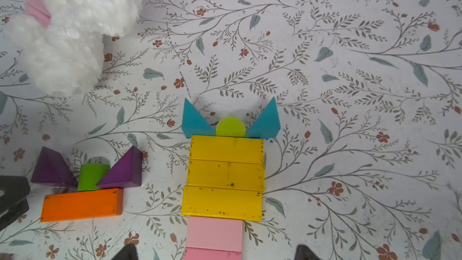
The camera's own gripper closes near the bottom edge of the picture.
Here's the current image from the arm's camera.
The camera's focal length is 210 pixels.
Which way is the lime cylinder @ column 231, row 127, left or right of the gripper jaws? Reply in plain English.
The answer is right.
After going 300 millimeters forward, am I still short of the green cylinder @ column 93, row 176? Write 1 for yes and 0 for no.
0
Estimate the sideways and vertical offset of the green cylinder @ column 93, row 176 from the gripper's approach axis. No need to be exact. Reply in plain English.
It's 151 millimeters left and 61 millimeters down.
